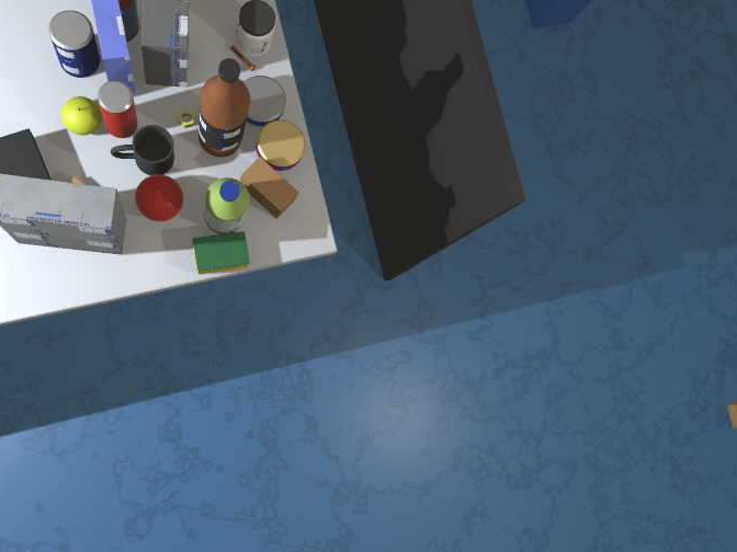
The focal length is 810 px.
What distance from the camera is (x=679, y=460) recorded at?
2.290m

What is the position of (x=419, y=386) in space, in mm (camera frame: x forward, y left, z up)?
(2155, -137, -295)

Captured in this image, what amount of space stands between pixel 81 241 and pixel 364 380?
3.356 feet

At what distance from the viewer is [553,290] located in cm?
228.3

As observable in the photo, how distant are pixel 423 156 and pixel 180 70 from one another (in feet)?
1.807

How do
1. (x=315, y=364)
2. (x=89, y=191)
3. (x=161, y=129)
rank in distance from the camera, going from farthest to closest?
1. (x=315, y=364)
2. (x=161, y=129)
3. (x=89, y=191)

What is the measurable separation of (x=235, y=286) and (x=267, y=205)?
0.730m

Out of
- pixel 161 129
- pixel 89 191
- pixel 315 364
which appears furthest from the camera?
pixel 315 364

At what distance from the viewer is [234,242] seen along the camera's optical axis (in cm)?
135.9

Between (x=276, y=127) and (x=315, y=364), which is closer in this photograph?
(x=276, y=127)

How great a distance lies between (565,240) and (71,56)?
1.480 metres

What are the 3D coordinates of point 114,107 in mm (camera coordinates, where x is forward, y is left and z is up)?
(1253, 394, 261)

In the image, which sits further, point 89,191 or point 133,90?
point 133,90

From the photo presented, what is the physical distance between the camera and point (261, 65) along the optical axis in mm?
1457

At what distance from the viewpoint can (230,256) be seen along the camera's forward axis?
1354mm

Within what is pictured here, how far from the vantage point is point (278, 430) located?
2055mm

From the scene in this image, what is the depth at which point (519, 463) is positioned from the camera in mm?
2183

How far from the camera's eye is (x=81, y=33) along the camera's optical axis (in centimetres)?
127.1

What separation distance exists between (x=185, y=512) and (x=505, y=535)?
0.836m

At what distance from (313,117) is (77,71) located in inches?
36.17

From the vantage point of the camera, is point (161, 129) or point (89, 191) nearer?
point (89, 191)

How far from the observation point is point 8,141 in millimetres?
1295

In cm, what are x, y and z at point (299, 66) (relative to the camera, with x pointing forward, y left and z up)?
(221.6, 18.8, 57.7)
